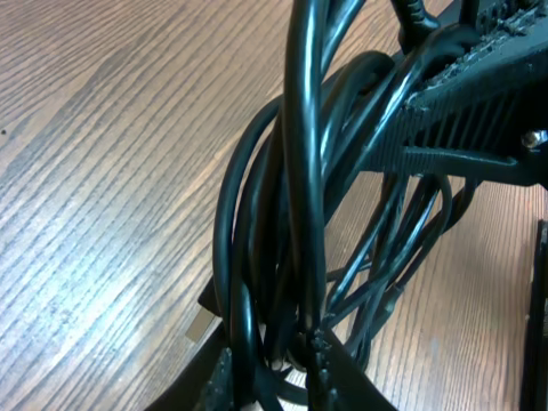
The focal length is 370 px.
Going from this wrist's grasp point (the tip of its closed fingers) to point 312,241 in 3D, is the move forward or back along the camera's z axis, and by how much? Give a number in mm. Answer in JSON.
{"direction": "back", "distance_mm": 19}

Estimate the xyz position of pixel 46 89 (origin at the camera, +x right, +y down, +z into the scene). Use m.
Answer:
(-0.171, -0.087, 0.280)

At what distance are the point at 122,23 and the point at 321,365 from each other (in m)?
0.35

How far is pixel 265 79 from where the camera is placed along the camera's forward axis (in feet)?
1.22

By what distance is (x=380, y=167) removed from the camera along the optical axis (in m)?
0.11

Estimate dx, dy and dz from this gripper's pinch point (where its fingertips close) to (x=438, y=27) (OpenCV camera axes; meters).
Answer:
(0.047, -0.085, 0.010)

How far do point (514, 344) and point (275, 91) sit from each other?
353 millimetres

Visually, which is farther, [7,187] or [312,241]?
[7,187]

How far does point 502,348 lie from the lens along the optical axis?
36.4 cm

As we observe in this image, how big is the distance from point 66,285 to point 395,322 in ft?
0.85

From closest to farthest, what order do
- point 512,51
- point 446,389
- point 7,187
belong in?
1. point 512,51
2. point 7,187
3. point 446,389

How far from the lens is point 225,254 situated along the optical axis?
9.0 cm

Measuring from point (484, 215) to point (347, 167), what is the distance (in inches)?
16.22

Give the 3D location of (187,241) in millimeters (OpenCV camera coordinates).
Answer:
(-64, 27, 279)

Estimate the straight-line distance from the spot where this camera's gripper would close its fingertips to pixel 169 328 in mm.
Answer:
178

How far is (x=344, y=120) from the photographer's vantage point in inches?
3.38

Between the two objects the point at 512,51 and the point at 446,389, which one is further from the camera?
the point at 446,389

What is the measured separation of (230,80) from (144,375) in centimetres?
25.9

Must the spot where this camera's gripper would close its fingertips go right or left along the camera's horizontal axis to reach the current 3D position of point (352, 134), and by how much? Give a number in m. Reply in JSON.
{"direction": "right", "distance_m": 0.018}

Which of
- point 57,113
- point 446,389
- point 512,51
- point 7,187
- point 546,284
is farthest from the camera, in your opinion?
point 546,284

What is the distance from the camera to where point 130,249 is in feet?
0.86

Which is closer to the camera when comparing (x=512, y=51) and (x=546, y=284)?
(x=512, y=51)

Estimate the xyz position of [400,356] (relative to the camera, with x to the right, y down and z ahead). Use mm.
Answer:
(108, 129, 314)

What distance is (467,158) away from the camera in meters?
0.12

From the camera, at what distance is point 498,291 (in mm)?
391

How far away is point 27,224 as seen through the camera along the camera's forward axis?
0.791 ft
